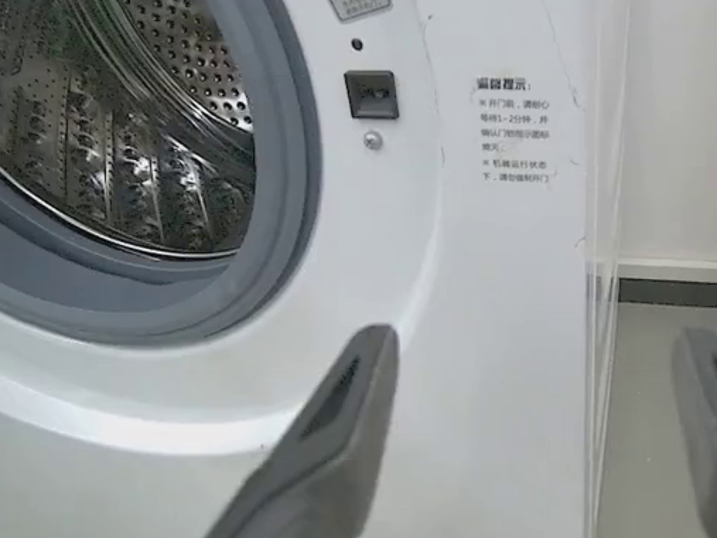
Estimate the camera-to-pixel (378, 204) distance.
Its depth is about 14.2 inches.
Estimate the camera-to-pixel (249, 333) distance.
Its depth is about 17.8 inches.
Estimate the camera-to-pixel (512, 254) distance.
Its depth is about 12.8 inches.
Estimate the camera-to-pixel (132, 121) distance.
Its depth is about 31.0 inches.
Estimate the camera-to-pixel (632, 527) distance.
Its depth is about 24.8 inches.
